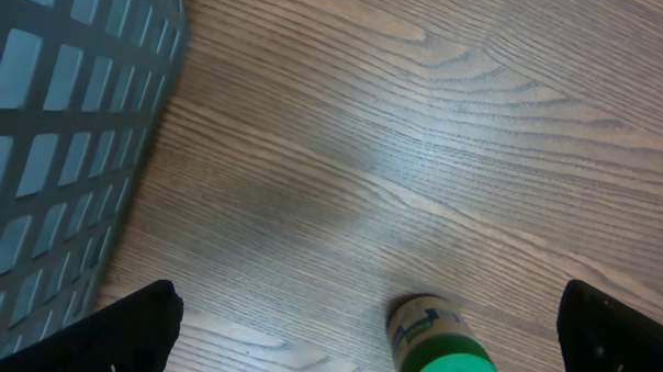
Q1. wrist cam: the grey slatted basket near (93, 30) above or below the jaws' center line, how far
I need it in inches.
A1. Approximately 2.4 inches up.

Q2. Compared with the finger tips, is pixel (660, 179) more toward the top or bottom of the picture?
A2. Pixel (660, 179) is nearer the top of the picture than the finger tips.

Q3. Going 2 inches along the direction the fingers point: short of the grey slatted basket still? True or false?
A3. true

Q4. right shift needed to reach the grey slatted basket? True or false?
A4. false

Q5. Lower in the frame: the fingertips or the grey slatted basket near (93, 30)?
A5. The fingertips are lower in the frame.

